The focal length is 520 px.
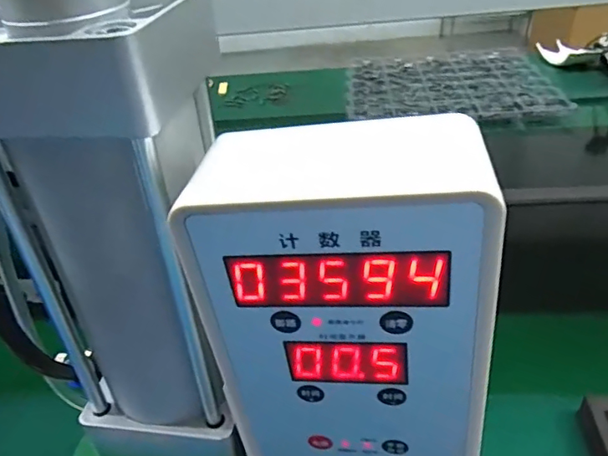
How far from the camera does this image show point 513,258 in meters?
1.232

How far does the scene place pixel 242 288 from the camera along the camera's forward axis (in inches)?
6.28

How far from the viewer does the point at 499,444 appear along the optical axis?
56.4 cm

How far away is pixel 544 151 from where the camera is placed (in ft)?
5.054

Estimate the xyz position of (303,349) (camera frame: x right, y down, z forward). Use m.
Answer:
(0.000, 0.041, 0.173)

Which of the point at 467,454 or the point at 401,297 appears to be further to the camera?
the point at 467,454

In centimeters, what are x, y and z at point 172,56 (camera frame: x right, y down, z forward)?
(-4.0, -5.2, 15.9)

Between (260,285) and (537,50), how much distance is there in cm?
157.5

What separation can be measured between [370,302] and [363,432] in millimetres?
70

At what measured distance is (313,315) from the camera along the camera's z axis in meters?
0.162

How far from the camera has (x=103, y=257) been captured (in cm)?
18.6

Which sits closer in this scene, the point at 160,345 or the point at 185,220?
the point at 185,220

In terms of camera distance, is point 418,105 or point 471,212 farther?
point 418,105

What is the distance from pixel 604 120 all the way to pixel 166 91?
153.9 centimetres

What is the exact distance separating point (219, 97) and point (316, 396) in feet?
4.524

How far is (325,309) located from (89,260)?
0.296 ft

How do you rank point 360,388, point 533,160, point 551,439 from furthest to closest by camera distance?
point 533,160 → point 551,439 → point 360,388

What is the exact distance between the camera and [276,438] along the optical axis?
20.7cm

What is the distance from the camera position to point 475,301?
14.8 centimetres

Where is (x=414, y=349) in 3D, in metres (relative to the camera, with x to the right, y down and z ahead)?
(0.034, 0.038, 0.164)

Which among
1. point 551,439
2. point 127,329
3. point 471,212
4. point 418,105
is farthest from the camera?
point 418,105

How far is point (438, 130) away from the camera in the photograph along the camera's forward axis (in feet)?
0.547

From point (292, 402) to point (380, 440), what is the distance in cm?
3.9
